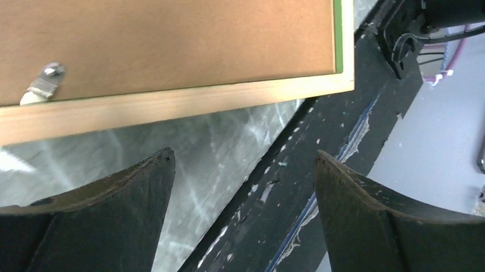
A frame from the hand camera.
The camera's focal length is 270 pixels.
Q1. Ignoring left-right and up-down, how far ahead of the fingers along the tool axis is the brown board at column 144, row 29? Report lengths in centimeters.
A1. 4.2 cm

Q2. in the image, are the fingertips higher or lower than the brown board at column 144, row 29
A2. lower

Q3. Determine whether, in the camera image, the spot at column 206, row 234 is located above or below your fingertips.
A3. below

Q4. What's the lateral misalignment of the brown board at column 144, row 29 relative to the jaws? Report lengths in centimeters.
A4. left: 5.0 cm

